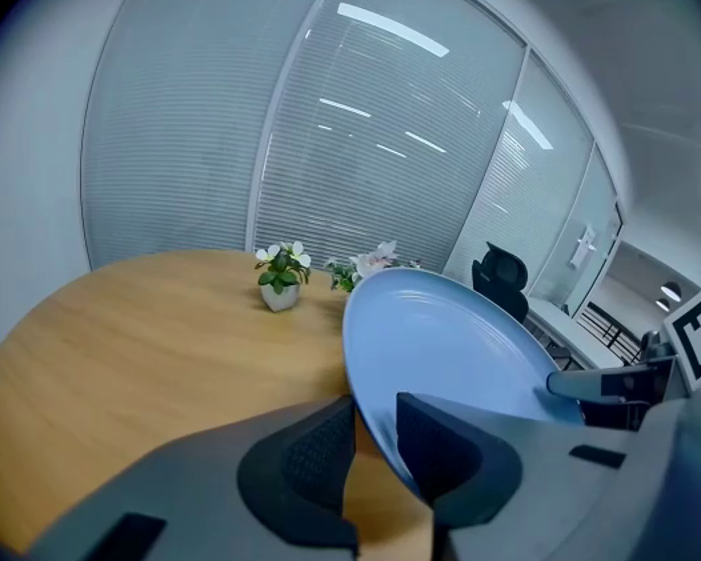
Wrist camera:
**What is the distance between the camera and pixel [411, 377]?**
Approximately 122 mm

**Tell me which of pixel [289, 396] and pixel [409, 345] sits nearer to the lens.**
Pixel [409, 345]

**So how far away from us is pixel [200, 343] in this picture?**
Approximately 304 mm

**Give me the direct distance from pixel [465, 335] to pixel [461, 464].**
Approximately 139 mm

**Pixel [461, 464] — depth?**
Approximately 46 mm

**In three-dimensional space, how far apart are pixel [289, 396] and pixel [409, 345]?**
Approximately 225 mm

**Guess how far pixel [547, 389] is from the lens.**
Approximately 121 mm

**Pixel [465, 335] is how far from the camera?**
Approximately 165 mm

